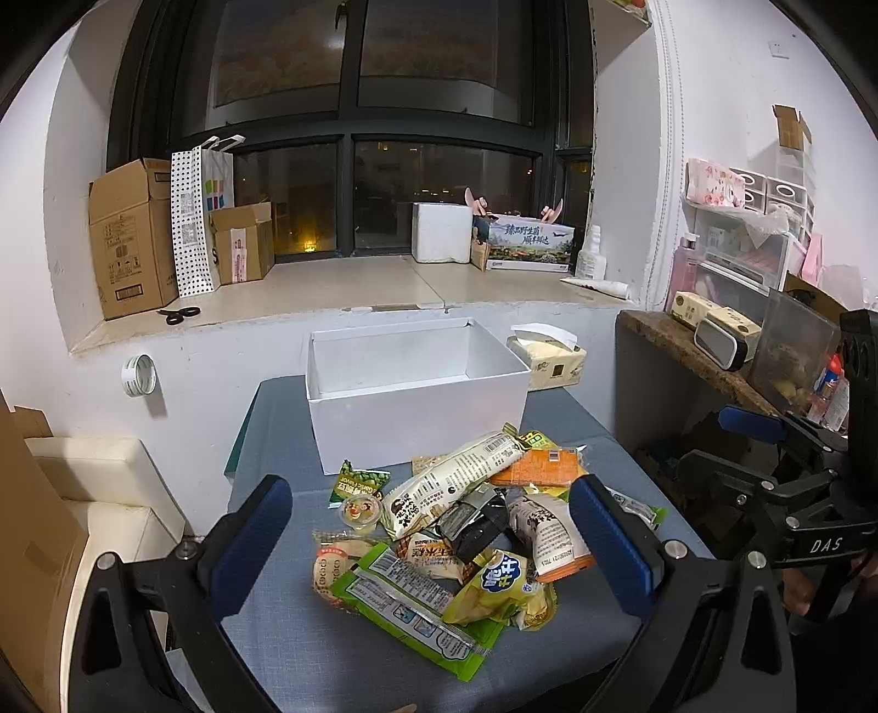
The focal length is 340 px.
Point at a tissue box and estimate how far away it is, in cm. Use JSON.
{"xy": [556, 365], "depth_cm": 58.9}
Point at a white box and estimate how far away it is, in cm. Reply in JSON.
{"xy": [391, 392], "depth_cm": 37.8}
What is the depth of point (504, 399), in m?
0.44
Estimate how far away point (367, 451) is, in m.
0.41
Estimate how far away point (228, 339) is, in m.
0.55
